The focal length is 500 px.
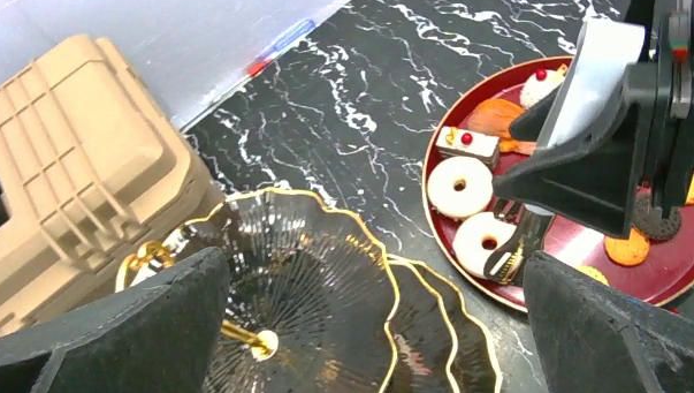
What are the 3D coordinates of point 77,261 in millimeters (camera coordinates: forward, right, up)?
(410, -214, -51)

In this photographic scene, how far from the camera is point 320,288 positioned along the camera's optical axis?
0.29 metres

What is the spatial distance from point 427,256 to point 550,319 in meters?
0.41

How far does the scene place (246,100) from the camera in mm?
701

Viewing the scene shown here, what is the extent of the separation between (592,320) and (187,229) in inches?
10.45

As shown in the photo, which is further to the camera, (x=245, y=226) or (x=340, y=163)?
(x=340, y=163)

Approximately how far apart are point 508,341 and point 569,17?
410 mm

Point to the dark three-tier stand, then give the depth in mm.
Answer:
[306,262], 293 mm

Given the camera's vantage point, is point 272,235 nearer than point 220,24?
Yes

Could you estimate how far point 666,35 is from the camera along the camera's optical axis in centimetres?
20.6

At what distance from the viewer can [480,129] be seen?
0.55m

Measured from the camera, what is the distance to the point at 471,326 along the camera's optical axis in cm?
45.2

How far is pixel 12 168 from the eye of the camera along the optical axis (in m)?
0.44

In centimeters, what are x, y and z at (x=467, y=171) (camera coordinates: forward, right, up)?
(52.2, 12.9, 2.7)

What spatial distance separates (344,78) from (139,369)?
601mm

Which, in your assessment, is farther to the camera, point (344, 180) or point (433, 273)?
point (344, 180)

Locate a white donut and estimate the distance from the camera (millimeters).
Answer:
(482, 242), 491 millimeters

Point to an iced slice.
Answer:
(467, 143)

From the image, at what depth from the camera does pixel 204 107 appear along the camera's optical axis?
0.72 meters

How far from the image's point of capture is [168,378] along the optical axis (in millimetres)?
111
